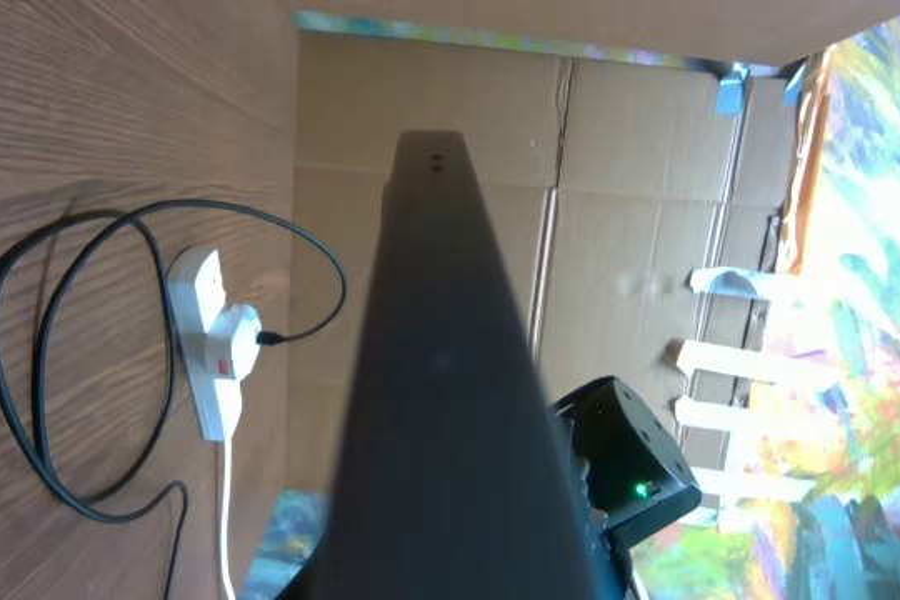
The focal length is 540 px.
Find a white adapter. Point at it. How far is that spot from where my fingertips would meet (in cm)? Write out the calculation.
Where the fingertips would meet: at (419, 492), depth: about 9.5 cm
White adapter: at (217, 332), depth: about 46.5 cm
Ahead = object depth - fingertip depth = 46.5 - 9.5 = 37.0 cm
Right of the fingertips: about -17.7 cm
Down from the fingertips: about -0.7 cm
Straight-line distance = sqrt(ahead^2 + right^2 + down^2) = sqrt(37.0^2 + (-17.7)^2 + (-0.7)^2) = 41.0 cm
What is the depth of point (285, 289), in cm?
89.3
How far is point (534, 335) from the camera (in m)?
0.990
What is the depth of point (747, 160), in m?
0.942
